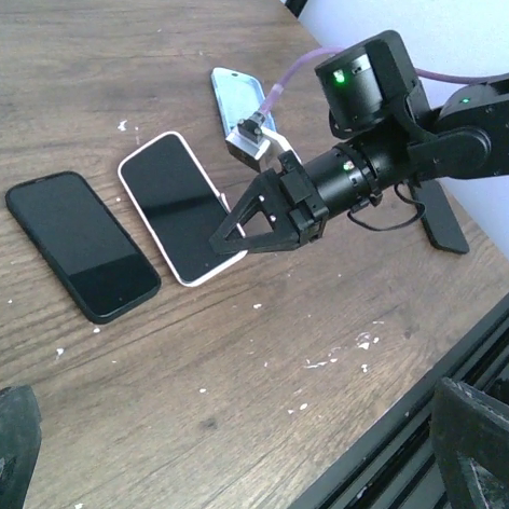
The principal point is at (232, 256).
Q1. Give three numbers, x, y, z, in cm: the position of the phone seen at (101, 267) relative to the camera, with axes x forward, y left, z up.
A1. [36.9, 11.4, -1.0]

